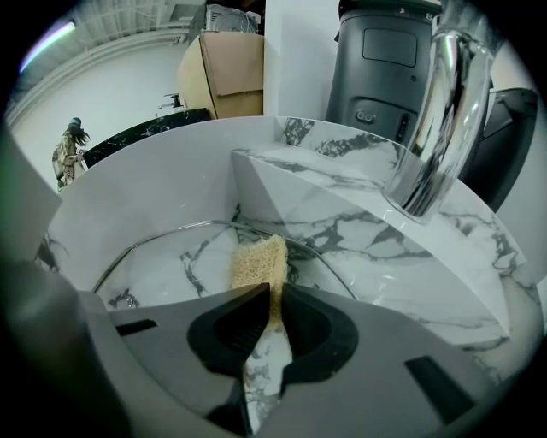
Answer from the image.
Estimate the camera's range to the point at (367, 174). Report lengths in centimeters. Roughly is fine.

About 11 centimeters.

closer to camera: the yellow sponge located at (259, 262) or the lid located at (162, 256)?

The yellow sponge is nearer the lens.

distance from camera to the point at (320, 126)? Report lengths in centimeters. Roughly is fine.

Maybe 13 centimeters.

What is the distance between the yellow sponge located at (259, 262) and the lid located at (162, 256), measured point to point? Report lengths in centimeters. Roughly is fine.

That's roughly 16 centimeters.

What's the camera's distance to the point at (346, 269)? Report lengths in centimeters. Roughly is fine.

Estimated at 11 centimeters.

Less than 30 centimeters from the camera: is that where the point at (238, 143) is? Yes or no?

Yes.

